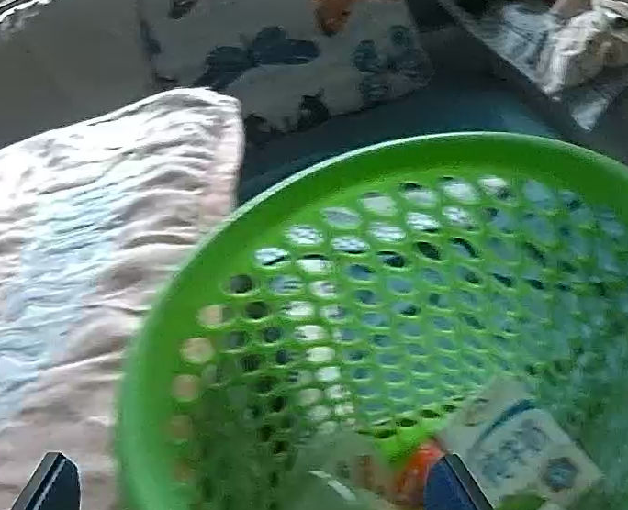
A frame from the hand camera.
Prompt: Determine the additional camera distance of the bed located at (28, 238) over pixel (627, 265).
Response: Estimated 162 mm.

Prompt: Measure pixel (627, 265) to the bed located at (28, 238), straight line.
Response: Just about 418 mm.

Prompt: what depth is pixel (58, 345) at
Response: Looks like 301 mm.

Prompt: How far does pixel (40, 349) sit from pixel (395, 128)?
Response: I'd say 900 mm.

